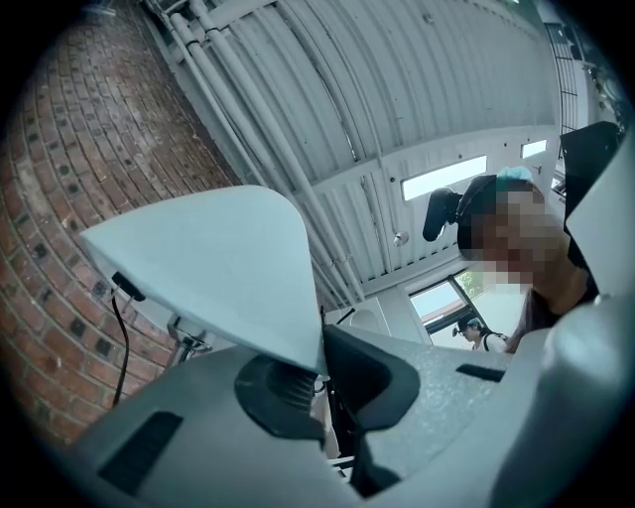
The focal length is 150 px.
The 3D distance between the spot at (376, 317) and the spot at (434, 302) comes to 2.016 metres.
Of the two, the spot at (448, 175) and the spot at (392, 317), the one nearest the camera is the spot at (448, 175).
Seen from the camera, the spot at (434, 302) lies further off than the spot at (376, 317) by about 1.188 metres.
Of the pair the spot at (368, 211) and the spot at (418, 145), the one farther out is the spot at (368, 211).
